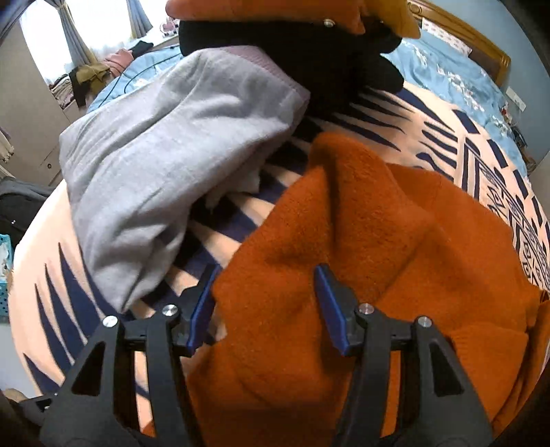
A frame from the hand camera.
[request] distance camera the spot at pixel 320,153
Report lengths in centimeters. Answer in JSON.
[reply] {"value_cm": 12.7}
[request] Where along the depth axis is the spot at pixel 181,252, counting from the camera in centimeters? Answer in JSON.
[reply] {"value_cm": 13.3}
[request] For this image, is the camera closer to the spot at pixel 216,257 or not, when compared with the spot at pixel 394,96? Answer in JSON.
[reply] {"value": true}
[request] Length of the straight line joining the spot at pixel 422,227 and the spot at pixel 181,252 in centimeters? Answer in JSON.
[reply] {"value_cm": 15.9}
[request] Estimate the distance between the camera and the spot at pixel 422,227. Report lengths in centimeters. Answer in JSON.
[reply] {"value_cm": 10.8}
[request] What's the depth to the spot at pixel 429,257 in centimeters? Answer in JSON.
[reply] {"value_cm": 10.7}
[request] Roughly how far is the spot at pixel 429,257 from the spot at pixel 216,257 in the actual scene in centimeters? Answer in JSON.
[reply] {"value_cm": 14.1}
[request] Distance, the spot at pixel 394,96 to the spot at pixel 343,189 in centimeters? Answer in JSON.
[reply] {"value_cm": 21.9}
